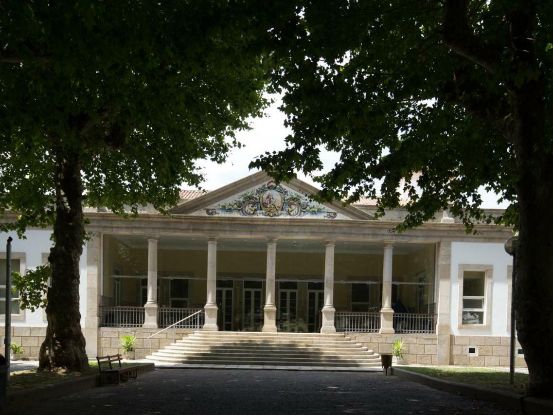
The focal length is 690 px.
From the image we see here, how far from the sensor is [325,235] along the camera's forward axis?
2613cm

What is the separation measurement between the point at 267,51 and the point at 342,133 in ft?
12.8

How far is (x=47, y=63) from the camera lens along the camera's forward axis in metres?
9.82

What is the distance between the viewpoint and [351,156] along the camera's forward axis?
13.8m

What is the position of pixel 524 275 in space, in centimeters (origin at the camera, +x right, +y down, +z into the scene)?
(360, 98, 1000)

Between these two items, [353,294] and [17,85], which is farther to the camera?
[353,294]

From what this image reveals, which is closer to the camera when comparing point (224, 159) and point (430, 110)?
point (430, 110)

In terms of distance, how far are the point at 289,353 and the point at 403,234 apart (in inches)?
250

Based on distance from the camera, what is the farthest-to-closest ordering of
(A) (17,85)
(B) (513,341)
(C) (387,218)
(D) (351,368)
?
(C) (387,218) → (D) (351,368) → (B) (513,341) → (A) (17,85)

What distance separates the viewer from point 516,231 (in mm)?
16746

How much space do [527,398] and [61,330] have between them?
32.7 feet

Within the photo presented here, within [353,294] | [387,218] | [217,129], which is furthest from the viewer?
[353,294]

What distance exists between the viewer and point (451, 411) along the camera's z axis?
977 cm

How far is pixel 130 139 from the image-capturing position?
15896 mm

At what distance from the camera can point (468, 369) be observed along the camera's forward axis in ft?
68.2

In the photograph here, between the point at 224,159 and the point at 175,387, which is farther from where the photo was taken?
the point at 224,159

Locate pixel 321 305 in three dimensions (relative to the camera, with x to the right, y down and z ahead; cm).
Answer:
(205, 451, 3180)

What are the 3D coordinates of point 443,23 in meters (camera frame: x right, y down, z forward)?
(2.36, -2.61, 9.77)

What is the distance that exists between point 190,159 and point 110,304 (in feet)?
40.5

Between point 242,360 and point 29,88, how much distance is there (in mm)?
14372

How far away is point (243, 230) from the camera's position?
85.6ft

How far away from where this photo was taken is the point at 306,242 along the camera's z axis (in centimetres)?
2897

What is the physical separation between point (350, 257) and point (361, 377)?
14581 millimetres
